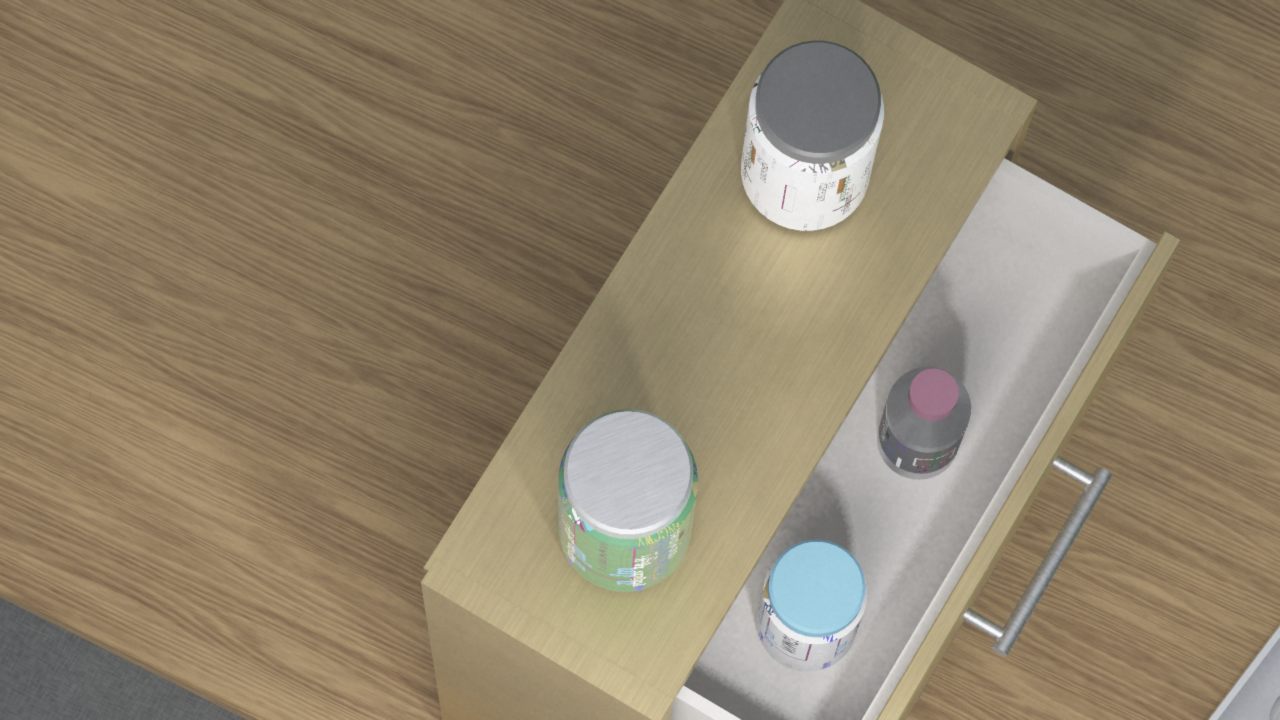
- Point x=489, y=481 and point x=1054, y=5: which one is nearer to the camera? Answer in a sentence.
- Between point x=489, y=481 and point x=1054, y=5, the one more in the foreground is point x=489, y=481.
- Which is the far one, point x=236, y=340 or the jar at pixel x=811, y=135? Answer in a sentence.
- Looking at point x=236, y=340 and the jar at pixel x=811, y=135, the one further back is point x=236, y=340.
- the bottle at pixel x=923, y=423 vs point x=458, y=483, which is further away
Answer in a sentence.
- Checking the bottle at pixel x=923, y=423 against point x=458, y=483, the farther from the camera turns out to be point x=458, y=483.
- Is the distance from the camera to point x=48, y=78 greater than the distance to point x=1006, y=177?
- yes
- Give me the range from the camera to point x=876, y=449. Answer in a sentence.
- In camera coordinates, point x=876, y=449 has a depth of 7.7 feet.
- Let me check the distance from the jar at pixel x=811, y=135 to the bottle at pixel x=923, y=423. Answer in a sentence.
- The distance of the jar at pixel x=811, y=135 from the bottle at pixel x=923, y=423 is about 0.8 feet.
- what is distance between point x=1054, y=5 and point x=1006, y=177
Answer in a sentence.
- The direct distance between point x=1054, y=5 and point x=1006, y=177 works out to 1.6 feet.
